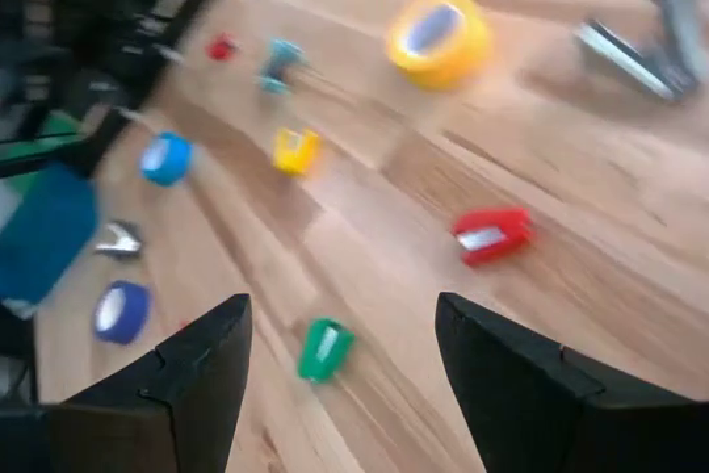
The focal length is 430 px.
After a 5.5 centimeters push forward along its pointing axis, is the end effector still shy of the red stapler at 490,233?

Yes

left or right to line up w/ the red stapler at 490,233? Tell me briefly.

From what I can see, right.

